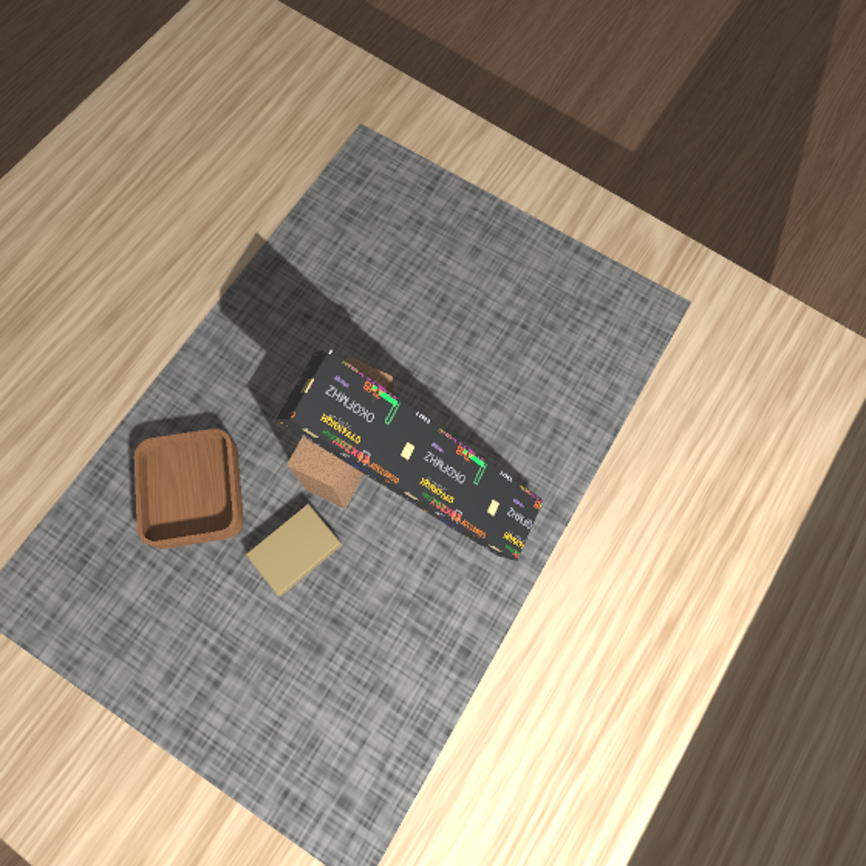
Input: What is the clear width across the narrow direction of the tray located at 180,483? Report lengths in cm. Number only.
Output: 7.8
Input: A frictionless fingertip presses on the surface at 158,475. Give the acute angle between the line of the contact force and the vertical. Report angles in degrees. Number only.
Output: 0
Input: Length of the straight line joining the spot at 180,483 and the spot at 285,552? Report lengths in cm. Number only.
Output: 12.1
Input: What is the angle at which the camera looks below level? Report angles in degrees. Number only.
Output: 73
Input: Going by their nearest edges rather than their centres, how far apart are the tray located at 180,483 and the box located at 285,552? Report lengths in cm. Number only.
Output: 2.3
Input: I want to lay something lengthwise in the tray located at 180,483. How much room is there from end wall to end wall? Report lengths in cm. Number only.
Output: 9.0
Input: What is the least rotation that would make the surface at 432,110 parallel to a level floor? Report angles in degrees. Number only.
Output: 0
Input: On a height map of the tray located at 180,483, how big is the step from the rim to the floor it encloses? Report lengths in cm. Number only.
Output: 1.9
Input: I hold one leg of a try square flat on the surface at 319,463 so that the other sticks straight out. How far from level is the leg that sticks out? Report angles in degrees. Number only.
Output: 90
